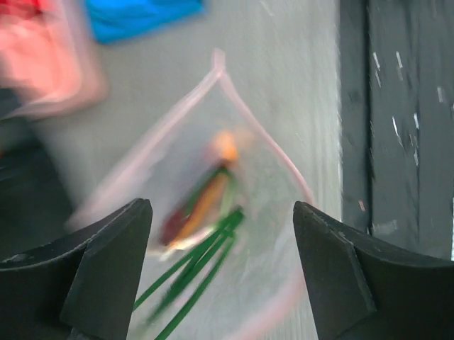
Measured left/right from the fingertips, the bag @ (257, 286) sits 0.05 m right.
Only counting the approach direction, the bag @ (257, 286) is forward of the fingertip plane by 0.06 m.
